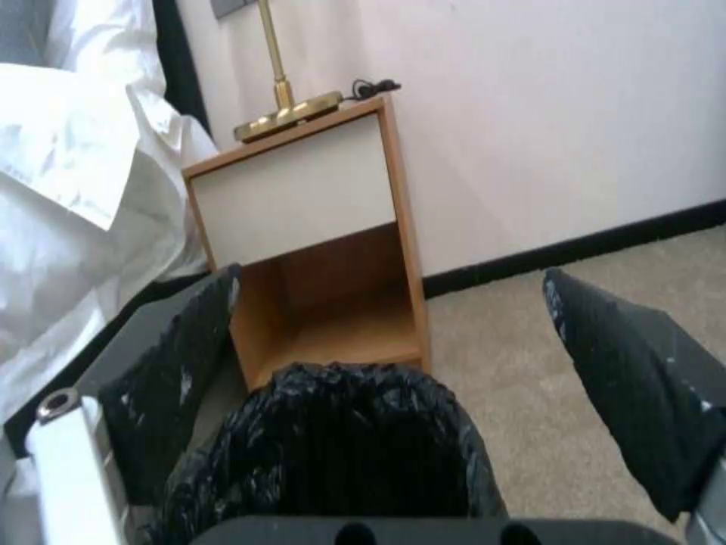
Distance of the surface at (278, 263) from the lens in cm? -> 102.3 centimetres
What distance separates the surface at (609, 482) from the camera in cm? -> 49.0 centimetres
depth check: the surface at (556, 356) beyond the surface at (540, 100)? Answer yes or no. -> no
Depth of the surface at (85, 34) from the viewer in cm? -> 74.6 centimetres
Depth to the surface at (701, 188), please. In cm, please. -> 87.8 centimetres
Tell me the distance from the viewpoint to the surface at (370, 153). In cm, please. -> 63.4 centimetres
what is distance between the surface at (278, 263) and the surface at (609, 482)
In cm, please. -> 81.5 centimetres
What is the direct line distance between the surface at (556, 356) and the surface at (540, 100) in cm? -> 46.4 centimetres
